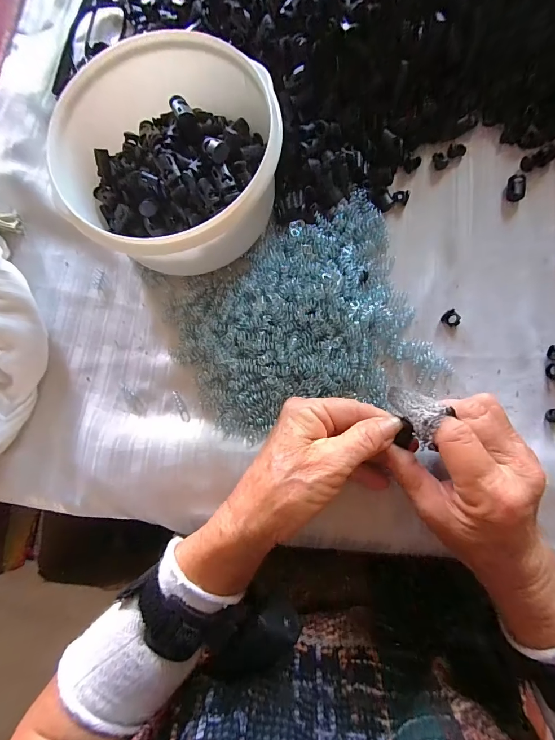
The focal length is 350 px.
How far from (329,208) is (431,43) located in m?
0.153

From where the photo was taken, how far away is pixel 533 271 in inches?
11.33

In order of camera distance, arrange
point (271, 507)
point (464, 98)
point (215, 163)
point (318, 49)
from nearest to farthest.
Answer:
point (271, 507) → point (215, 163) → point (318, 49) → point (464, 98)

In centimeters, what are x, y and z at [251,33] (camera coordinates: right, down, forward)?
(-2.0, -26.7, 27.5)

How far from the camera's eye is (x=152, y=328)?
0.981 feet

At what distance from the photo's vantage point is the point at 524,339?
0.277 metres

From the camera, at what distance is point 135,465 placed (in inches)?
10.62

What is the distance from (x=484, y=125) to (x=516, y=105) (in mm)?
26

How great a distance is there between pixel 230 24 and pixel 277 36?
4.7 centimetres

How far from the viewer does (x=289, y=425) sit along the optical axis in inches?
8.42

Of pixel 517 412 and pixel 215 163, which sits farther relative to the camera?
pixel 517 412

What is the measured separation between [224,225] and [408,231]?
0.168 metres

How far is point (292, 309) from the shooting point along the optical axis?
26.8 centimetres

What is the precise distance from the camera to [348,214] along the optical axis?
285 mm

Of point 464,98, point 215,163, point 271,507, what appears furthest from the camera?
point 464,98

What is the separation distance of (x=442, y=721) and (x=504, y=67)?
0.472m

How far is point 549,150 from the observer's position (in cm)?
29.3

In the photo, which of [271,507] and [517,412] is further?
[517,412]

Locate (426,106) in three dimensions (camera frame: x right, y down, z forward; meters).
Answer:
(0.127, -0.225, 0.297)

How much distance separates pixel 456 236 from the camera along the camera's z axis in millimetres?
298

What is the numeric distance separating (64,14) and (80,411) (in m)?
0.402

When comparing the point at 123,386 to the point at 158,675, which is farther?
the point at 123,386

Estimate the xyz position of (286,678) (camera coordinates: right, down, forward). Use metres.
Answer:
(0.006, 0.206, 0.231)
